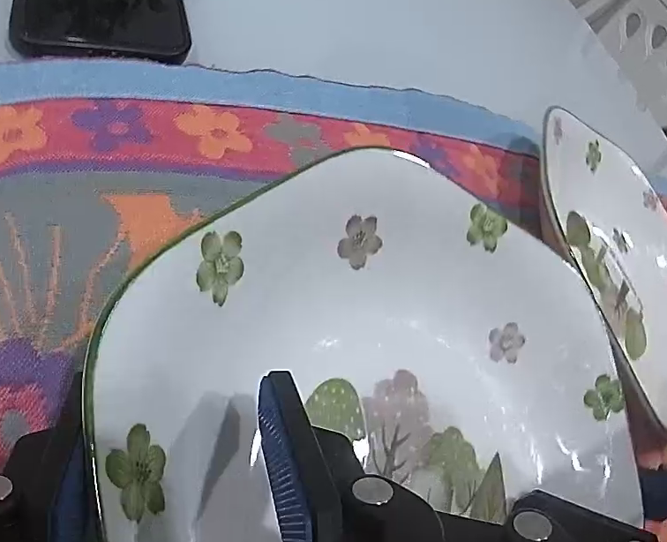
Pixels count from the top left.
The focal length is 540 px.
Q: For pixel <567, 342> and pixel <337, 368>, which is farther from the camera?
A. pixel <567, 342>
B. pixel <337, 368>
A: A.
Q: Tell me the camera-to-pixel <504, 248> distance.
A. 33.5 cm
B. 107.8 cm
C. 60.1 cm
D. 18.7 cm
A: D.
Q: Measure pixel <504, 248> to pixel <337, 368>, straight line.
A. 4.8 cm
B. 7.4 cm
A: B.
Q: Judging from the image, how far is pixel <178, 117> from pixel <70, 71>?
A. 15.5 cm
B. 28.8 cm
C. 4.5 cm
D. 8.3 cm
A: C.
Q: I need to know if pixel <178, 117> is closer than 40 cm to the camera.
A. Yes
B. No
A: A.
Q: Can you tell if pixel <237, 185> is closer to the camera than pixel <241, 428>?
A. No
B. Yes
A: A.
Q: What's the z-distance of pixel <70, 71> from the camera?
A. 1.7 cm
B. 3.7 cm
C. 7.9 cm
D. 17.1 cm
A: D.
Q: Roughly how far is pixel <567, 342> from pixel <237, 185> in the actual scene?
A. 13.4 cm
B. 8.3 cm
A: A.
